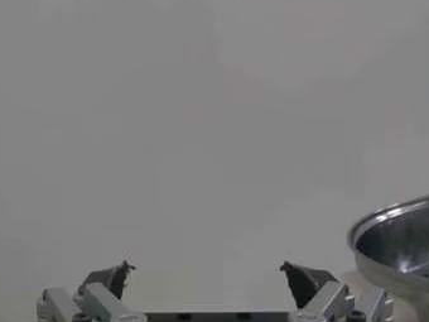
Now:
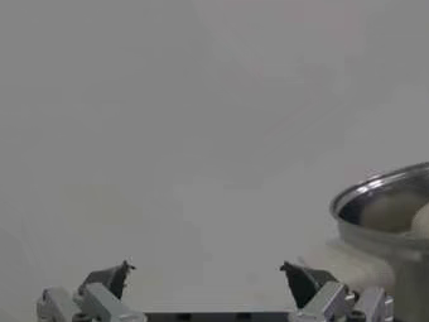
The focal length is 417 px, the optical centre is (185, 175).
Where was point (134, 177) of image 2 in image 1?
[141, 190]
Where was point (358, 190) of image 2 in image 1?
[377, 218]
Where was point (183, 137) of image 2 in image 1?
[194, 150]
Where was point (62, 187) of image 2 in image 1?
[68, 197]
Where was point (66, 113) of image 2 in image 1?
[75, 121]
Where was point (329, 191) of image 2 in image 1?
[342, 212]
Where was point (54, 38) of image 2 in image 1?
[66, 45]
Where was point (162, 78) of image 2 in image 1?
[174, 90]
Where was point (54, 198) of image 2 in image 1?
[59, 208]
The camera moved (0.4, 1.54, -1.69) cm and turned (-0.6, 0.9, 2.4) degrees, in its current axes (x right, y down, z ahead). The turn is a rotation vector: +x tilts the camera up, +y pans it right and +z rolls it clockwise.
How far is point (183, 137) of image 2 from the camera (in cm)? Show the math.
Same point in image 1: (194, 150)
Lens distortion: small
With the camera's turn undone = (194, 150) rotated by (0.6, -0.9, -2.4) degrees = (186, 145)
Parallax in y = 145 − 137 = 8 px, too small to triangulate
Depth by eye ≈ 63.5 cm
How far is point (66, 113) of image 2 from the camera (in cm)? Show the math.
Same point in image 1: (75, 121)
Lens distortion: small
With the camera's turn undone = (75, 121) rotated by (0.6, -0.9, -2.4) degrees = (66, 121)
Parallax in y = 121 − 113 = 8 px, too small to triangulate
Depth by eye ≈ 62.2 cm
